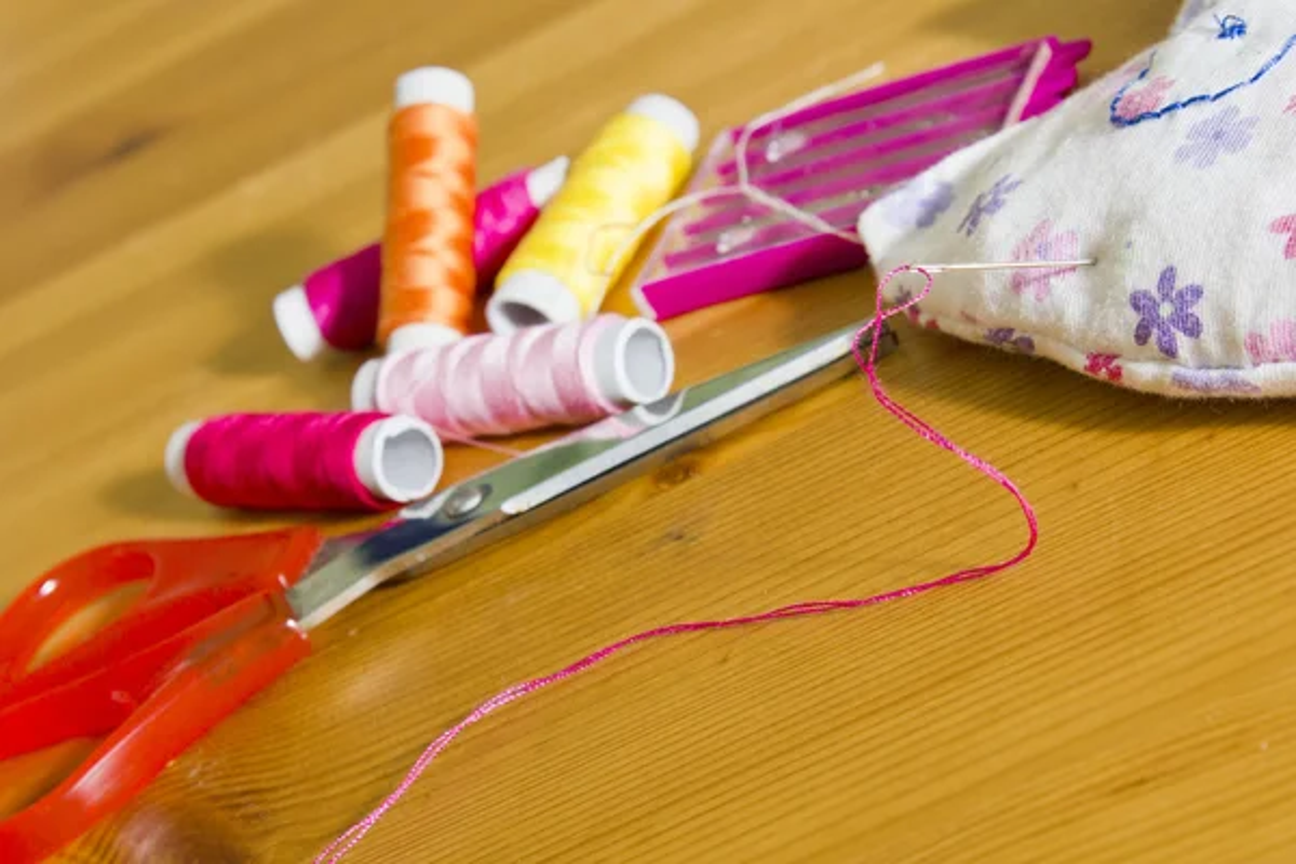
[request] So how far away from us is the pink thread spool @ (523, 376) in this picture? A rough figure will do.
[reply] It's about 262 mm away.
[request] Can you tell how far the surface at (359, 467) is from the camera? A rough figure will do.
[reply] Depth: 257 mm.
[request] Give me the direct distance from the pink plastic thread holder @ (839, 176) to the yellow thread spool @ (595, 217). A rough figure will do.
[reply] About 34 mm, straight-line.
